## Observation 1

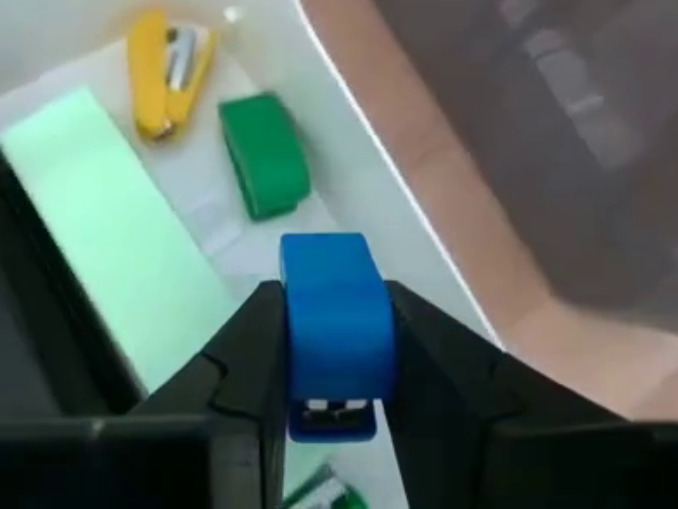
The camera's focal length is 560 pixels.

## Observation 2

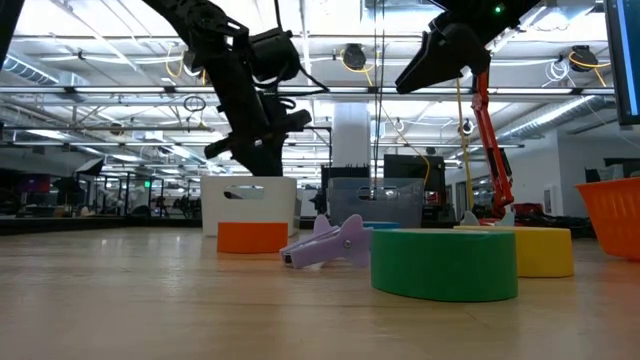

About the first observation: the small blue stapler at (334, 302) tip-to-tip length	36 millimetres
